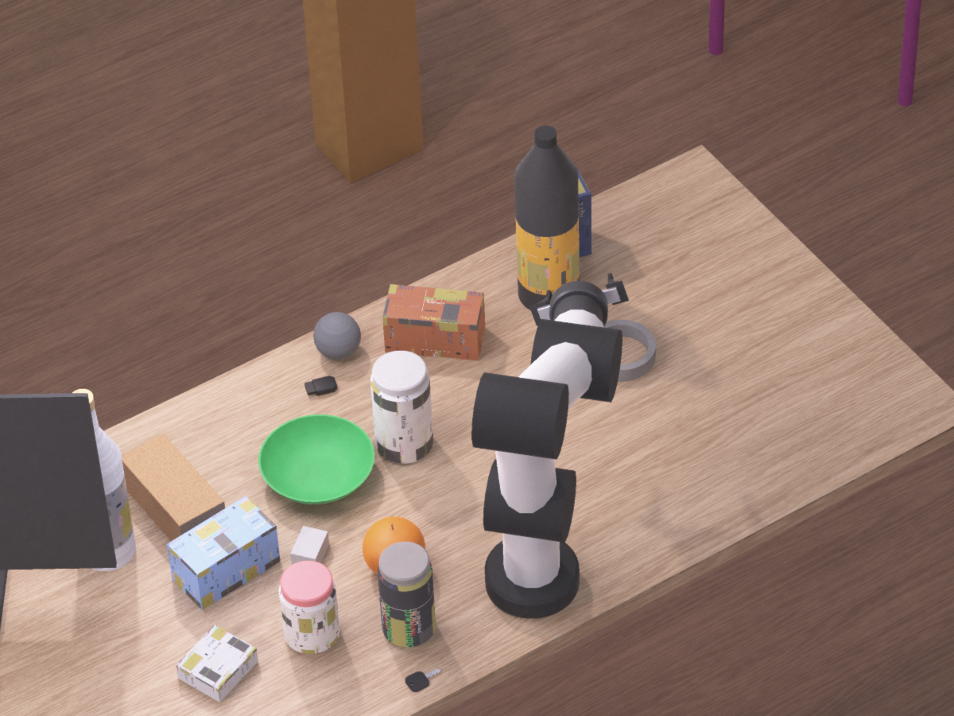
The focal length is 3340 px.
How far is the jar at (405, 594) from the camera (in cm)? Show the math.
True span ≈ 6.9 cm
Edge pixels: (379, 596), (433, 592)
Apparent span = sqrt((433 - 379)^2 + (596 - 592)^2) = 54 px
Distance = focal length * true span / apparent span = 3340 * 6.9 / 54 = 426.8 cm
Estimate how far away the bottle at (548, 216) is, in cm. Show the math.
True span ≈ 8.6 cm
Edge pixels: (516, 218), (578, 216)
Apparent span = sqrt((578 - 516)^2 + (218 - 216)^2) = 62 px
Distance = focal length * true span / apparent span = 3340 * 8.6 / 62 = 463.3 cm
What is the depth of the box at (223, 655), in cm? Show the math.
True span ≈ 8.6 cm
Edge pixels: (194, 687), (240, 638)
Apparent span = sqrt((240 - 194)^2 + (687 - 638)^2) = 67 px
Distance = focal length * true span / apparent span = 3340 * 8.6 / 67 = 428.7 cm
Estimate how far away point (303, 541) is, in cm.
443.6
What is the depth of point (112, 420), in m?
5.786
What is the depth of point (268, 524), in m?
4.395
